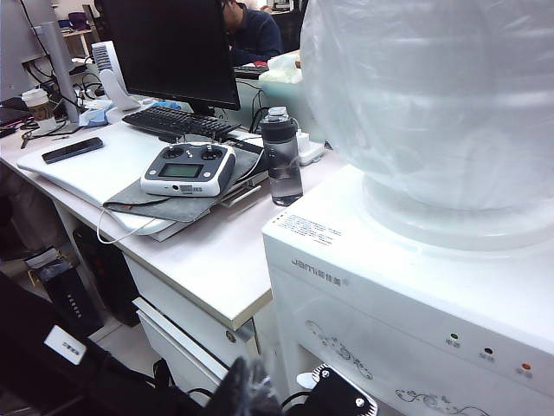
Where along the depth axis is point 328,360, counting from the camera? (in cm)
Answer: Approx. 42.7 cm
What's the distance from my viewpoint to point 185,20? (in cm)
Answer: Approx. 99.0 cm
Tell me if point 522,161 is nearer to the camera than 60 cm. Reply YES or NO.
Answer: YES
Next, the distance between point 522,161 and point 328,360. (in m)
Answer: Approx. 0.276 m
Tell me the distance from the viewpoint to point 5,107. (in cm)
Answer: Approx. 179.2 cm
